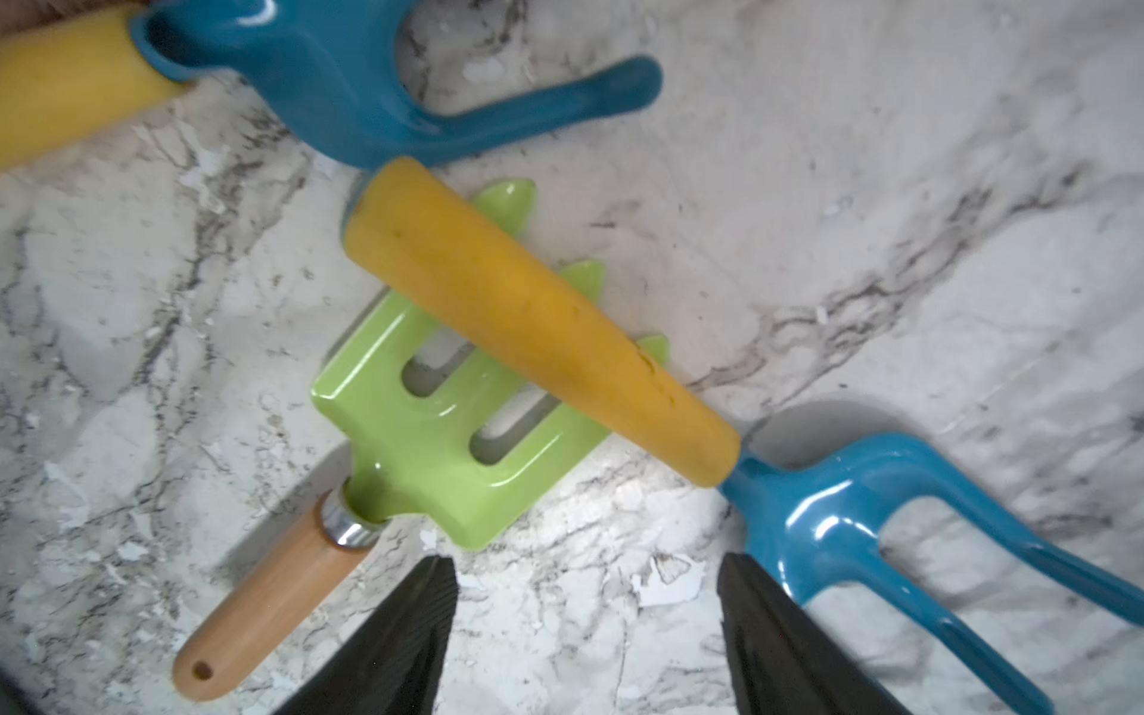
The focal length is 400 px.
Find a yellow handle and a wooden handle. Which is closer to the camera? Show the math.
Yellow handle: at (419, 236), depth ≈ 8.0 cm
Wooden handle: at (307, 564), depth ≈ 11.7 cm
Depths: 8.0 < 11.7
Answer: yellow handle
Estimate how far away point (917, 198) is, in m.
0.098
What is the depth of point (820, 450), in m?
0.116
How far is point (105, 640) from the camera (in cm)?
16.5
